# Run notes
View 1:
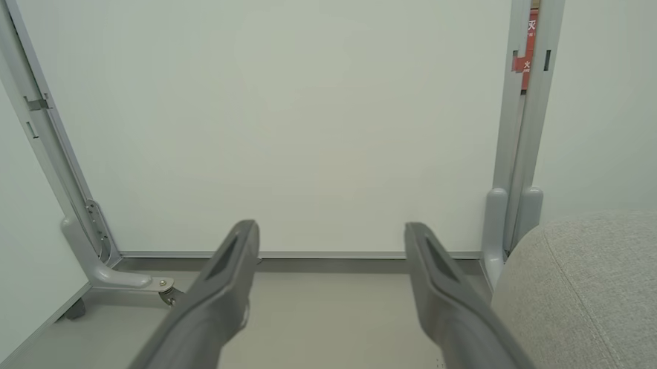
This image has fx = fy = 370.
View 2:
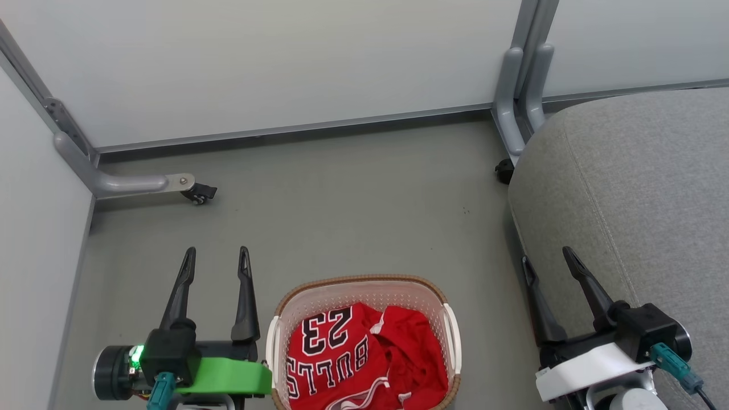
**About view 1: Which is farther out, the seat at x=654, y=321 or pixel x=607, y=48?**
pixel x=607, y=48

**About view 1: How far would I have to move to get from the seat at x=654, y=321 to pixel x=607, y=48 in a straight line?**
52.8 cm

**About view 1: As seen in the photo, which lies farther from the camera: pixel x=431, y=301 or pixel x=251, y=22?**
pixel x=251, y=22

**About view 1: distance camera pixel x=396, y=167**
76.0 cm

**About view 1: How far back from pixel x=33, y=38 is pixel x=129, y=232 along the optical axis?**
18.7 cm

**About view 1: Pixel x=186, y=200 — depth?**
86.5 cm

